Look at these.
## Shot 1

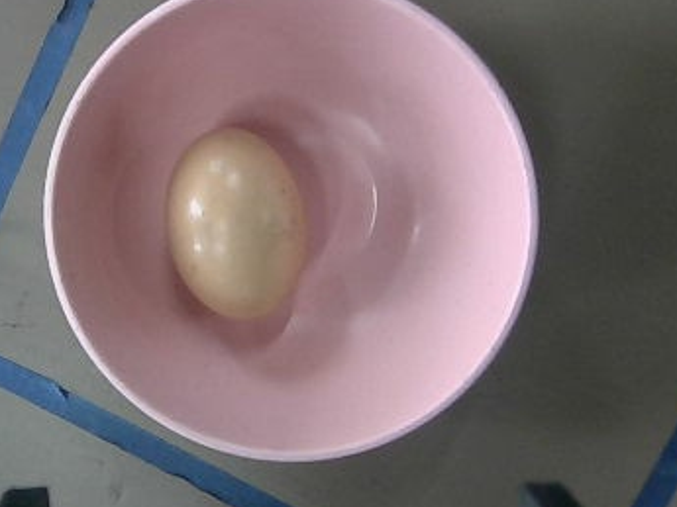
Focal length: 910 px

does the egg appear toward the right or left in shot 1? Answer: left
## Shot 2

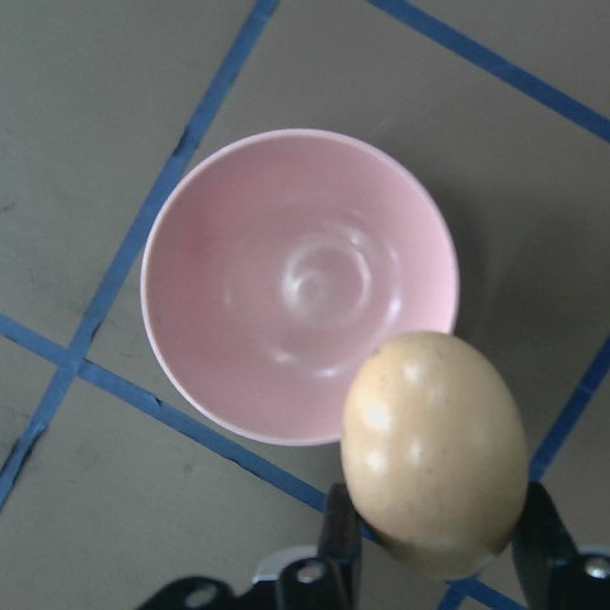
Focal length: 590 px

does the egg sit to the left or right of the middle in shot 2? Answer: right
